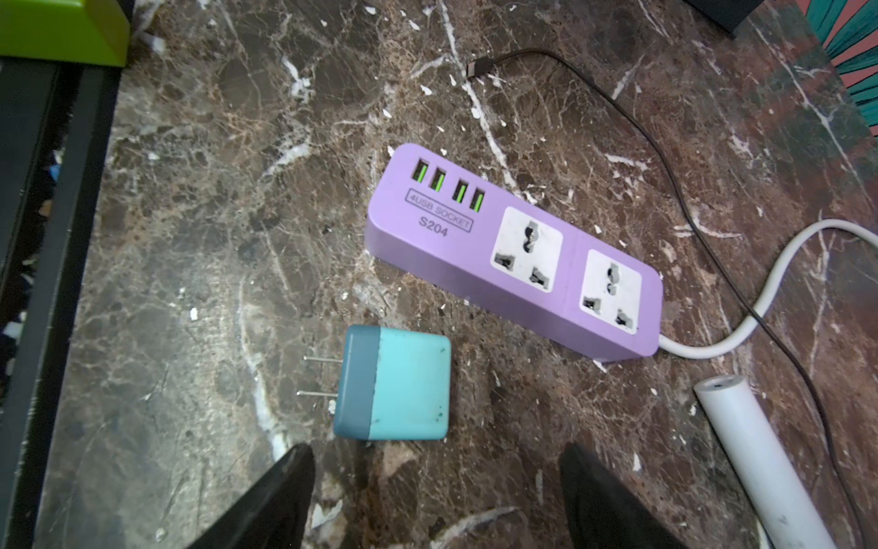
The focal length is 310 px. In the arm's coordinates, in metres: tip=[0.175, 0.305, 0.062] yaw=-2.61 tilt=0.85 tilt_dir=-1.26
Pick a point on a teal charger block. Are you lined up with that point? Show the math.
Teal charger block: pixel (394, 387)
Spot straight below the gripper: (416, 445)
Gap right in the image: about -0.011 m
Gap up in the image: about 0.020 m
Image right, in the arm's axes = (cos(yaw), sin(yaw)) = (cos(-2.61), sin(-2.61)) = (-0.862, -0.507)
Image up, in the arm's axes = (-sin(yaw), cos(yaw)) = (0.507, -0.862)
Move = gap right * image right + gap up * image up = -0.011 * (-0.862, -0.507) + 0.020 * (0.507, -0.862) = (0.020, -0.012) m
Goal = tip + move = (0.175, 0.305) + (0.020, -0.012) = (0.195, 0.293) m
Length of the move = sqrt(0.020^2 + (-0.012)^2) = 0.023 m
Lined up (within 0.02 m)? 0.023 >= 0.02, so no
